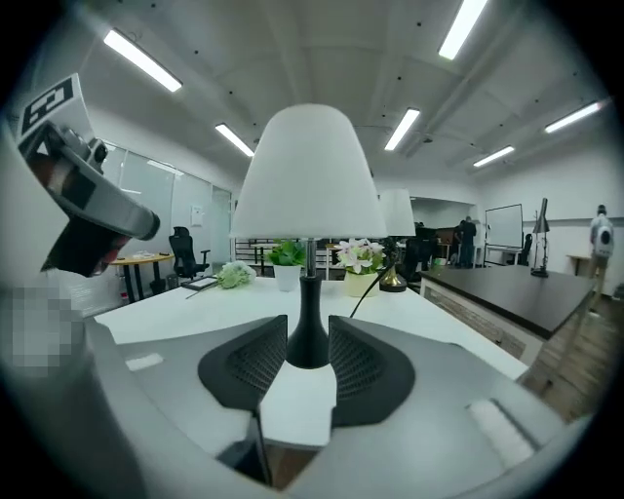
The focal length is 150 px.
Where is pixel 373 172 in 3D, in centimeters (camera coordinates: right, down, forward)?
(175.7, -199.3, 368.2)

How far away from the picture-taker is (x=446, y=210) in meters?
3.842

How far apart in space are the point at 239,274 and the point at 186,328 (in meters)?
0.325

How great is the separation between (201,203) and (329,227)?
13.006ft

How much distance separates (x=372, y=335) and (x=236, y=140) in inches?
133.36

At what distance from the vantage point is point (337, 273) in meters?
3.515

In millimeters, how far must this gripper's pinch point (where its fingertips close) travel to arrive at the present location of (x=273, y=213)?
86

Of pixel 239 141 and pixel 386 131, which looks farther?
pixel 386 131

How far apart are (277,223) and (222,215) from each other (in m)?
4.421

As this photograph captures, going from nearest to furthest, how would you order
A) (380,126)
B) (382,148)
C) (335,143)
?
(335,143) → (380,126) → (382,148)

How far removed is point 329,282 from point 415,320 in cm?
37.0

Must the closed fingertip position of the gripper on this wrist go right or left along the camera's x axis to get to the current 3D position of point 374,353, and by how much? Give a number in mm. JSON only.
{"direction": "right", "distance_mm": 38}

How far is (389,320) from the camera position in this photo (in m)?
0.303

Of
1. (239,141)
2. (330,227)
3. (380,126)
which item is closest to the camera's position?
(330,227)

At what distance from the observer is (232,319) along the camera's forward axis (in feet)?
0.987

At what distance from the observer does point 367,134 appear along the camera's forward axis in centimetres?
309.5

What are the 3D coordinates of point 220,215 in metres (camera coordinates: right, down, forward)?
(-2.469, -0.791, 3.655)

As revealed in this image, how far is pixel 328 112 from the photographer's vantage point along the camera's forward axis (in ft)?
0.471

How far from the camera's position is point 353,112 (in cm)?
247.4

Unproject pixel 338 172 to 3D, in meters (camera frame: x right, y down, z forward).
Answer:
(0.027, -0.069, 0.132)

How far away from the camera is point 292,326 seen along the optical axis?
29.5 cm

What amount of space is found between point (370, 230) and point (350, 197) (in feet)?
0.117

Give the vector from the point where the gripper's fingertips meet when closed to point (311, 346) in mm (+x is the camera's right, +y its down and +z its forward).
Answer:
(8, 104, 94)

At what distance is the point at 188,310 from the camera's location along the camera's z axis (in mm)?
302

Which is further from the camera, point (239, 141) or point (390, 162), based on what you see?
point (390, 162)

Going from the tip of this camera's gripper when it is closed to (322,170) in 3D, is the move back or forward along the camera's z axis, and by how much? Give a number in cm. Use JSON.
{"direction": "forward", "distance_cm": 2.3}
